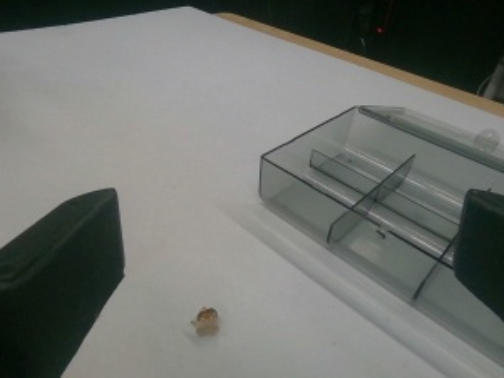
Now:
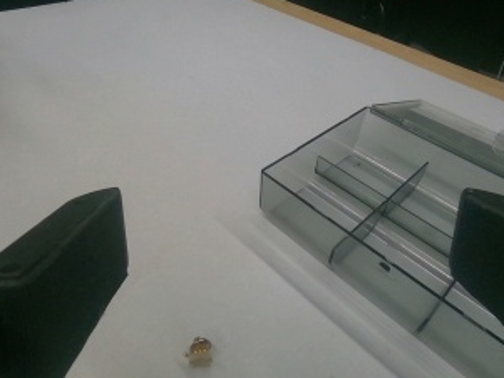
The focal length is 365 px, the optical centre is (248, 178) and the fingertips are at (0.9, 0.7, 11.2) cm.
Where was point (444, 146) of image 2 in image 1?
[429, 139]
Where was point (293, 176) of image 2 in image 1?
[290, 166]
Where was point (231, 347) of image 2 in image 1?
[237, 318]
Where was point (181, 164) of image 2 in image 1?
[181, 161]
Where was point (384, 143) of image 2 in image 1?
[372, 143]
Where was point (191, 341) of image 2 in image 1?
[198, 310]
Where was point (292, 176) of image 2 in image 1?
[289, 165]
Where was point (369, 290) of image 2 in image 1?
[366, 267]
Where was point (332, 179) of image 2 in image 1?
[327, 172]
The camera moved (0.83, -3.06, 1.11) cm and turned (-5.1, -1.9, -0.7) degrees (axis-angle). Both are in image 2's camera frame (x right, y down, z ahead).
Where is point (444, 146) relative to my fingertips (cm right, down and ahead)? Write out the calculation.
Match in image 1: (429, 139)
Lens distortion: small
Corrected for the turn = (429, 139) rotated by (5.1, 1.9, 0.7) degrees = (448, 107)
Shift in y = 107 − 146 = -39 px
Pixels from centre = 107 − 178 = -71 px
Depth = (focal length × move down − pixels from centre × move ahead) / shift = (365 × (-3.06) − (-71) × 1.11) / (-39) = (-1116.9 − (-78.81)) / (-39) = -1038.09 / (-39) = 26.6 cm
Right of the camera = (x − centre x) × depth / focal length = (444 − 248) × 26.6 / 365 = 14.3 cm
Down from the camera = (y − centre y) × depth / focal length = (146 − 178) × 26.6 / 365 = -2.3 cm
Offset = (right, down, depth) − fingertips = (14.3, -2.3, 26.6) − (0.9, 0.7, 11.2) = (13.4, -3.0, 15.4) cm
Between the fingers? no
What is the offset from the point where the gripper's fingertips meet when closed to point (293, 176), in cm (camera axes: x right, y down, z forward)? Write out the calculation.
Match in image 1: (290, 166)
Lens distortion: small
Corrected for the turn = (290, 166) rotated by (5.1, 1.9, 0.7) degrees = (303, 134)
Shift in y = 134 − 176 = -42 px
Pixels from centre = 134 − 178 = -44 px
Depth = (focal length × move down − pixels from centre × move ahead) / shift = (365 × (-3.06) − (-44) × 1.11) / (-42) = (-1116.9 − (-48.84)) / (-42) = -1068.06 / (-42) = 25.4 cm
Right of the camera = (x − centre x) × depth / focal length = (293 − 248) × 25.4 / 365 = 3.1 cm
Down from the camera = (y − centre y) × depth / focal length = (176 − 178) × 25.4 / 365 = -0.1 cm
Offset = (right, down, depth) − fingertips = (3.1, -0.1, 25.4) − (0.9, 0.7, 11.2) = (2.2, -0.8, 14.2) cm
Between the fingers? no
